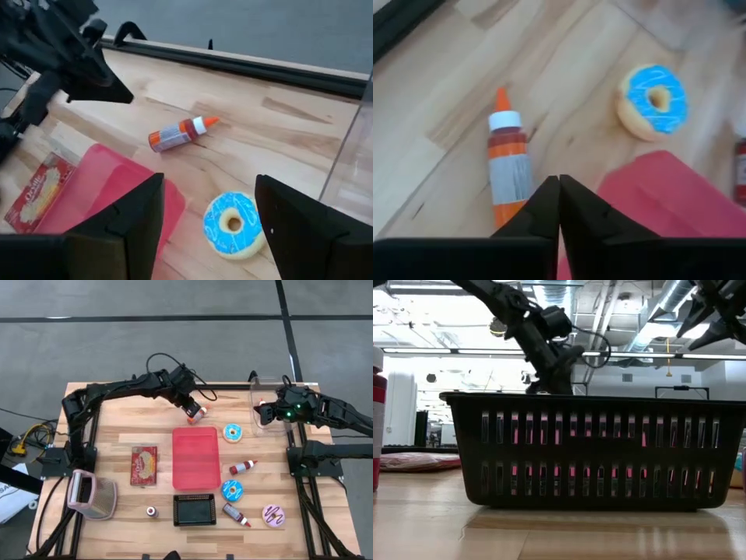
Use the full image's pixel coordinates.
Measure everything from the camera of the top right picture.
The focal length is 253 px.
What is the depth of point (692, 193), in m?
0.227
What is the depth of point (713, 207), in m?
0.228
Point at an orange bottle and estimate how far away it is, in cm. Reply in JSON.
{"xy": [507, 162], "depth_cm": 19.9}
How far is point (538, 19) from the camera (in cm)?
26.9
